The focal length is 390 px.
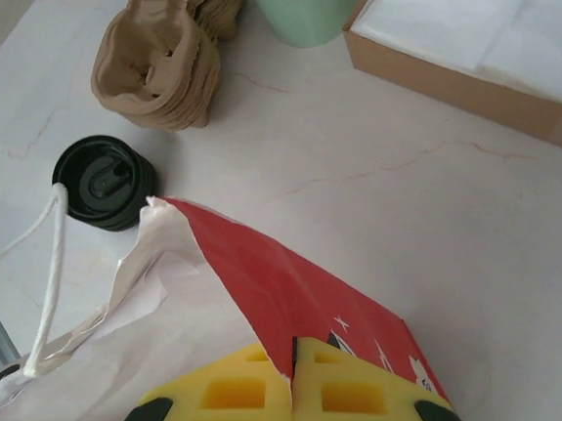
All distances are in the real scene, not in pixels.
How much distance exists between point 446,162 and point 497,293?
11.4 cm

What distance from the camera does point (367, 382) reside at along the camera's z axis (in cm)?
6.9

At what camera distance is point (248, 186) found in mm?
388

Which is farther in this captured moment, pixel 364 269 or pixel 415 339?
pixel 364 269

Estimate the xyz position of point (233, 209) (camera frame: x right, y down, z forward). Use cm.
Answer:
(-4.8, -0.1, 38.8)

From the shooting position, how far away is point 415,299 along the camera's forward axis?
12.12 inches

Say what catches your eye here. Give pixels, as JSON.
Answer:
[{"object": "red bag", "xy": [289, 287]}]

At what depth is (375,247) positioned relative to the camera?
0.329 meters

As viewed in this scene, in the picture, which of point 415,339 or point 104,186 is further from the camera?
point 104,186

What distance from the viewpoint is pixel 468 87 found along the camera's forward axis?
29.7 cm

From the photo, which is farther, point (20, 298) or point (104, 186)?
point (20, 298)

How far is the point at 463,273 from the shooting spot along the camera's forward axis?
30.0 centimetres

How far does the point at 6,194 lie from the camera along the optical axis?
0.517m

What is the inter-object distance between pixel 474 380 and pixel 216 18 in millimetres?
394

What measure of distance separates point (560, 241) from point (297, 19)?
29.3 centimetres

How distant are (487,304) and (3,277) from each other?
54.3cm

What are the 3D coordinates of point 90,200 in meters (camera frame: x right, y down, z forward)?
(-0.195, -0.010, 0.395)

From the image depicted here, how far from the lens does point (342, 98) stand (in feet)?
1.228
